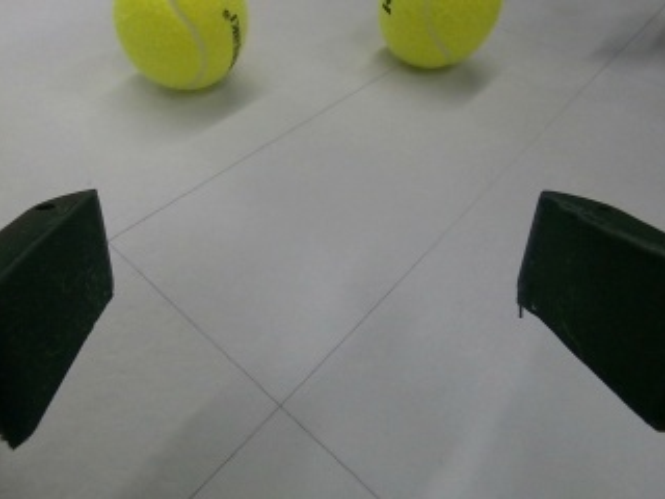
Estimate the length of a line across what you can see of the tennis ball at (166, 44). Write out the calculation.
True size ≈ 5.7 cm
Endpoints: (123, 44), (242, 44)
Size in pixels = 242 - 123 = 119 px
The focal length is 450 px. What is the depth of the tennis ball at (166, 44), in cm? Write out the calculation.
Distance = focal length × true size / size in pixels = 450 × 5.7 / 119 = 21.6 cm
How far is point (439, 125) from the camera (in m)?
0.238
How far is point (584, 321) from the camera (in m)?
0.077
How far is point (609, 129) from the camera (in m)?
0.245
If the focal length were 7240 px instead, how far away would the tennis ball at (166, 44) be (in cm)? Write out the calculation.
Distance = focal length × true size / size in pixels = 7240 × 5.7 / 119 = 346.8 cm
